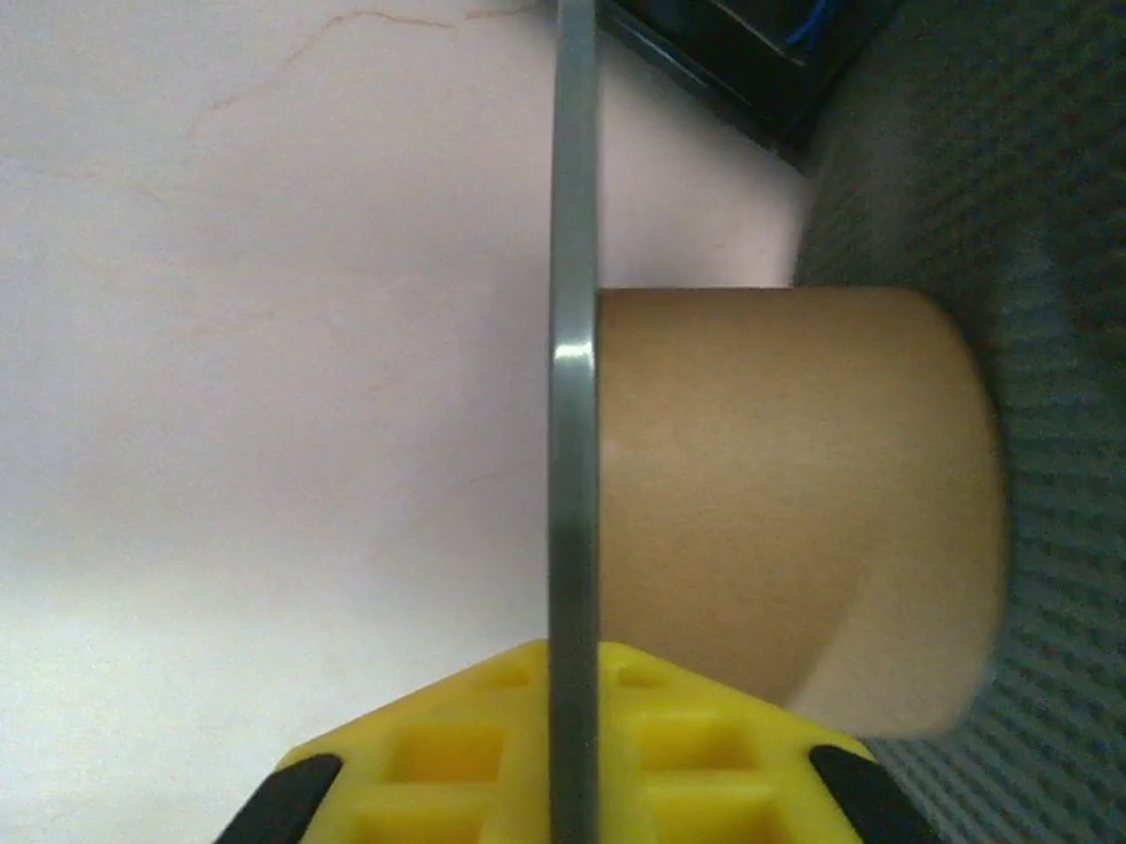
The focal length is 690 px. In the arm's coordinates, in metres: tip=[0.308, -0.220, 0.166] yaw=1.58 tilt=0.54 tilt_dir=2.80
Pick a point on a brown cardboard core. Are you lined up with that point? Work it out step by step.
Brown cardboard core: pixel (803, 500)
Going straight down, the gripper lands at: (486, 547)
Gap right in the image ≈ 0.040 m
Gap up in the image ≈ 0.023 m
Image right, in the arm's axes = (cos(yaw), sin(yaw)) = (cos(1.58), sin(1.58)) = (-0.009, 1.000)
Image up, in the arm's axes = (-sin(yaw), cos(yaw)) = (-1.000, -0.009)
Move = gap right × image right + gap up × image up = 0.040 × (-0.009, 1.000) + 0.023 × (-1.000, -0.009) = (-0.023, 0.040) m
New position = tip + move = (0.308, -0.220) + (-0.023, 0.040) = (0.285, -0.180) m
Distance to move = √((-0.023)² + 0.040²) = 0.046 m
Lined up (within 0.02 m)? 0.046 ≥ 0.02, so no
